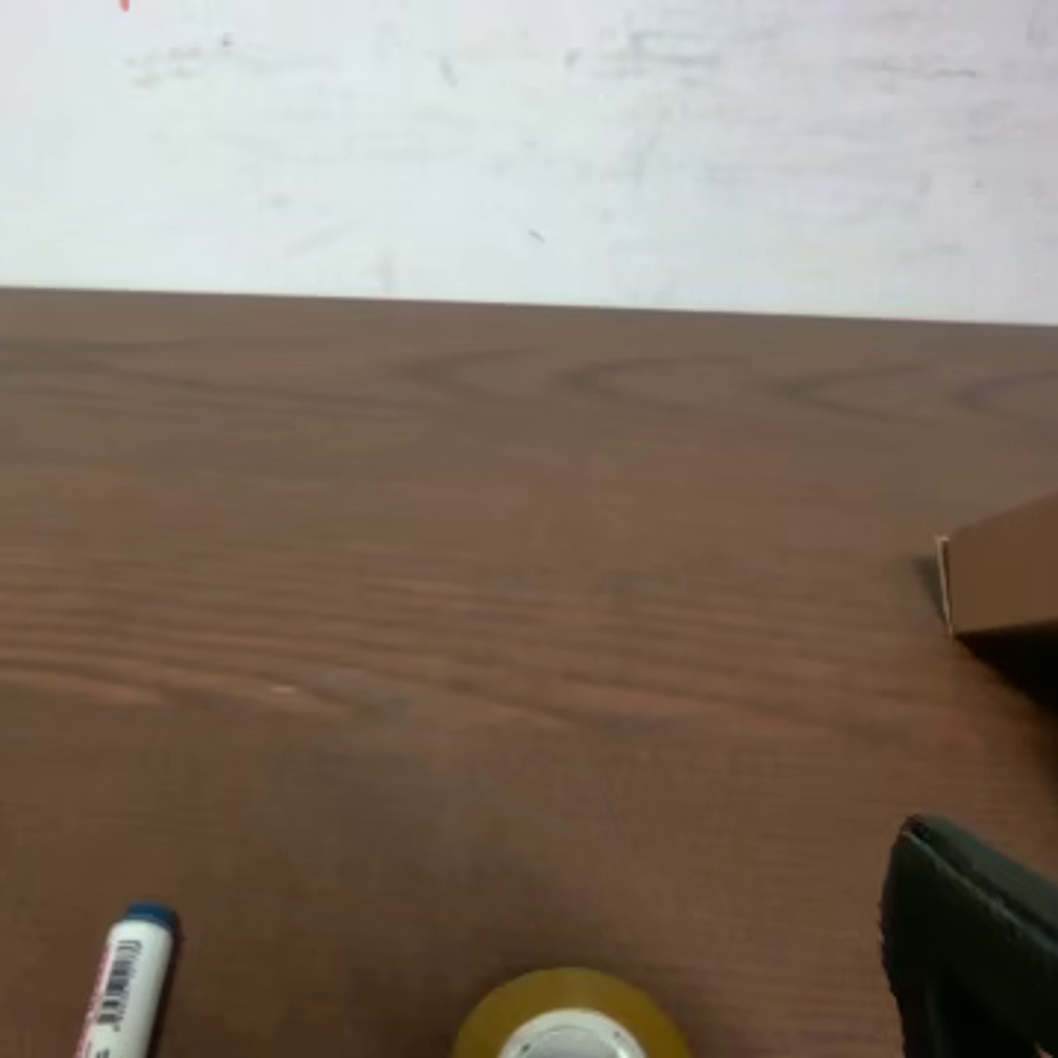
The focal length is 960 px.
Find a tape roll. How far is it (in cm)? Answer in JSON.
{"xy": [571, 1012], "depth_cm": 21.4}
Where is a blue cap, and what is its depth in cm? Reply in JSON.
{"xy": [148, 912], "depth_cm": 24.0}
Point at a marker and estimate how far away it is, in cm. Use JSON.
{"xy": [127, 994], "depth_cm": 22.0}
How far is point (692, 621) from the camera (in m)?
0.35
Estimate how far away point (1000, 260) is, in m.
0.52
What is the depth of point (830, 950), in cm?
24.6
